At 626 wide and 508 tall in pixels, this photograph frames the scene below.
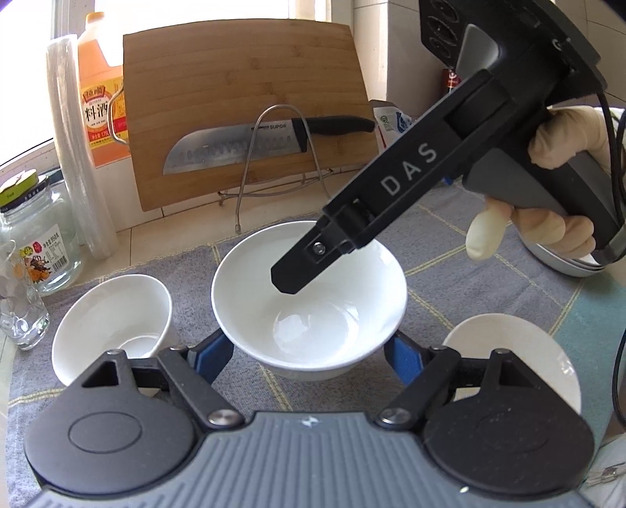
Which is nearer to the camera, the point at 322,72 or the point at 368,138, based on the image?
the point at 322,72

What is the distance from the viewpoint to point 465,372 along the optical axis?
0.284 ft

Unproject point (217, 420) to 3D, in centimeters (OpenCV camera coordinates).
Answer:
(-2.0, 3.5, 5.6)

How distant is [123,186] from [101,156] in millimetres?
57

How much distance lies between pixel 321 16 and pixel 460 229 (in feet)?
1.682

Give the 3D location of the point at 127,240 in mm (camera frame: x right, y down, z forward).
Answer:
(-260, -31, 360)

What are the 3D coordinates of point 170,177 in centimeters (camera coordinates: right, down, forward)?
(-16.5, -10.0, 30.8)

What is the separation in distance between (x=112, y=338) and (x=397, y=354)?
223 millimetres

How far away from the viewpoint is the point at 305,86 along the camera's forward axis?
0.360 m

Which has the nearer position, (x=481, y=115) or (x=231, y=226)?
(x=481, y=115)

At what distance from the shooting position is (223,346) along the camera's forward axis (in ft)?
0.418

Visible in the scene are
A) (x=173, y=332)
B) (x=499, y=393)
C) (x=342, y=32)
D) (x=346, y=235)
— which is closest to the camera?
(x=499, y=393)

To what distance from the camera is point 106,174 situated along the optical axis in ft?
1.072

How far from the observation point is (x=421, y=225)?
0.372 m

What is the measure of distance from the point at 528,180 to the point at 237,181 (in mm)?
316

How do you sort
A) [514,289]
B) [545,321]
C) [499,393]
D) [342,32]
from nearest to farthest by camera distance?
[499,393] → [545,321] → [514,289] → [342,32]

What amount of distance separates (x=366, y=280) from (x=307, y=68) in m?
0.347

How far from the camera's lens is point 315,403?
182 millimetres

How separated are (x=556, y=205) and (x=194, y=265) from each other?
1.051 feet

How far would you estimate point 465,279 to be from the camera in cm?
28.2

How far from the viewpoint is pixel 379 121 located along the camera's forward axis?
1.503 feet

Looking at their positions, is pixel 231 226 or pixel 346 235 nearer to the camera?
pixel 346 235

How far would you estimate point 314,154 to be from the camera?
376mm
